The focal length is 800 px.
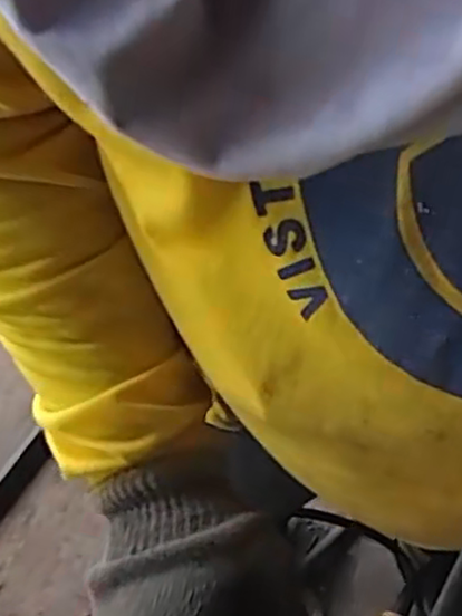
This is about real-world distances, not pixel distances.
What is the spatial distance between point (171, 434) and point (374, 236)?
0.168 metres

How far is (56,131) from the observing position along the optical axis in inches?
13.78

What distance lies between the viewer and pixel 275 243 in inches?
10.17

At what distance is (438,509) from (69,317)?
0.177m

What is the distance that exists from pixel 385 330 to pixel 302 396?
0.044 m

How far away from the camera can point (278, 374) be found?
10.80 inches

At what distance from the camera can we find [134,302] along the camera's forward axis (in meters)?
0.372

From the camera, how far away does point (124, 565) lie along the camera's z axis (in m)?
0.351

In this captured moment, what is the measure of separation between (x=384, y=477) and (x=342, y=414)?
3.3cm

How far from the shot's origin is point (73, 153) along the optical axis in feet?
1.159

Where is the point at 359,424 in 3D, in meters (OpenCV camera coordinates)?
(0.044, 0.040, 0.266)

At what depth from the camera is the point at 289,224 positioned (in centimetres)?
25.4

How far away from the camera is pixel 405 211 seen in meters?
0.226

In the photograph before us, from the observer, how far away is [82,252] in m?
0.359

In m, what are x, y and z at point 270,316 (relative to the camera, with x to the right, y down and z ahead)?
(0.014, 0.003, 0.271)

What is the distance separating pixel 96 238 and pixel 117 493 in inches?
4.58

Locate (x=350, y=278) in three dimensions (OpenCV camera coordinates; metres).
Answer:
(0.037, -0.009, 0.245)
